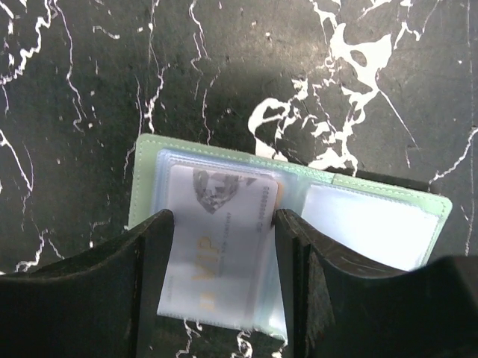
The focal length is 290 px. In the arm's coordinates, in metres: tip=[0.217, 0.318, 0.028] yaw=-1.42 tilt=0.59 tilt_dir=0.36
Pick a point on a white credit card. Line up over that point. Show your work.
White credit card: at (221, 208)
Where the gripper would land: (223, 214)
Offset right in the picture ≈ -0.002 m
Offset up in the picture ≈ 0.003 m
Picture right, in the arm's axes = (cos(yaw), sin(yaw)) = (cos(-1.42), sin(-1.42)) = (0.150, -0.989)
Picture up, in the arm's axes = (-sin(yaw), cos(yaw)) = (0.989, 0.150)
Move = offset right × picture right + offset up × picture up = -0.002 × (0.150, -0.989) + 0.003 × (0.989, 0.150) = (0.003, 0.002) m
Target = tip + move = (0.217, 0.318) + (0.003, 0.002) = (0.220, 0.320) m
Length of the move = √(0.003² + 0.002²) = 0.004 m
Lined up before moving (within 0.02 m)? 0.004 < 0.02, so yes
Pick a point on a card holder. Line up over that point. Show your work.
Card holder: at (390, 224)
Where the gripper would land: (223, 214)
Offset right in the picture ≈ 0.086 m
Offset up in the picture ≈ -0.005 m
Picture right, in the arm's axes = (cos(yaw), sin(yaw)) = (cos(-1.42), sin(-1.42)) = (0.150, -0.989)
Picture up, in the arm's axes = (-sin(yaw), cos(yaw)) = (0.989, 0.150)
Move = offset right × picture right + offset up × picture up = 0.086 × (0.150, -0.989) + (-0.005) × (0.989, 0.150) = (0.008, -0.086) m
Target = tip + move = (0.217, 0.318) + (0.008, -0.086) = (0.225, 0.232) m
Length of the move = √(0.008² + (-0.086)²) = 0.086 m
Lined up before moving (within 0.02 m)? 0.086 ≥ 0.02, so no
